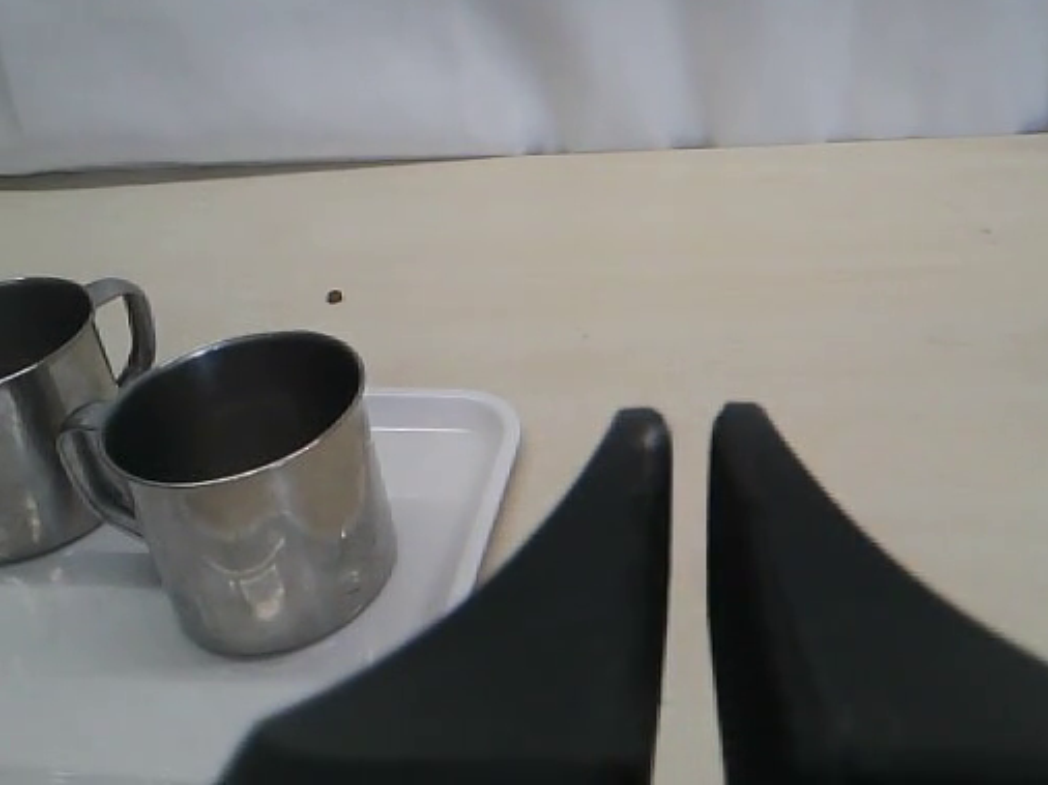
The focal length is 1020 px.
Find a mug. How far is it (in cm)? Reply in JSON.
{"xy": [253, 479], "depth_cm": 31.4}
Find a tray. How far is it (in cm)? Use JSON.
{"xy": [106, 701], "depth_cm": 33.2}
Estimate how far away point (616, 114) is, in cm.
69.3
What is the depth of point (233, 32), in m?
0.65
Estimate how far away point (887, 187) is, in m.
0.65
